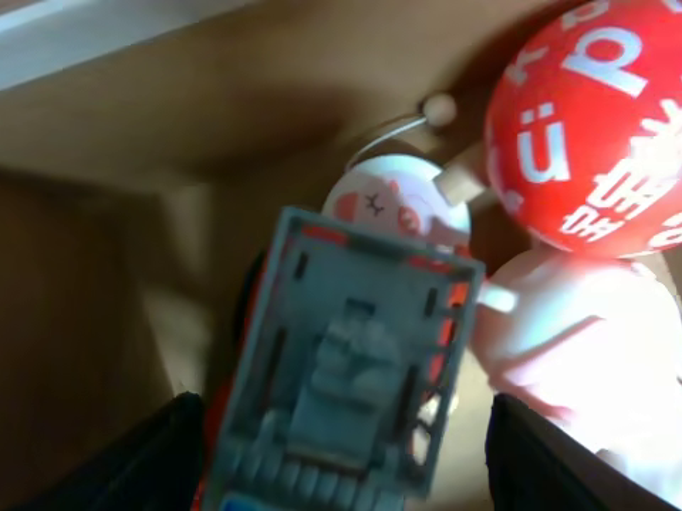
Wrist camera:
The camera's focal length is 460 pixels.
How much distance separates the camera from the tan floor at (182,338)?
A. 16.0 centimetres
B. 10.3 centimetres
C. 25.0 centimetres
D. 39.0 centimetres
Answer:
A
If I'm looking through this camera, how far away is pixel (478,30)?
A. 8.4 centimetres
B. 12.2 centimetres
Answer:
B
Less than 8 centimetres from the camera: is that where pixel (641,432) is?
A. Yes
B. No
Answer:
B
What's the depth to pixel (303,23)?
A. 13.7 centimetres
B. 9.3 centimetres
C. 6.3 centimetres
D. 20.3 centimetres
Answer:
B
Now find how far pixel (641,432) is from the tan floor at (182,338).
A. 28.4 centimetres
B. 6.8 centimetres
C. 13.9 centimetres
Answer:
C
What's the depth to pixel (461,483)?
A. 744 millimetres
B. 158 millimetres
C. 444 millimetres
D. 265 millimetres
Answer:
B
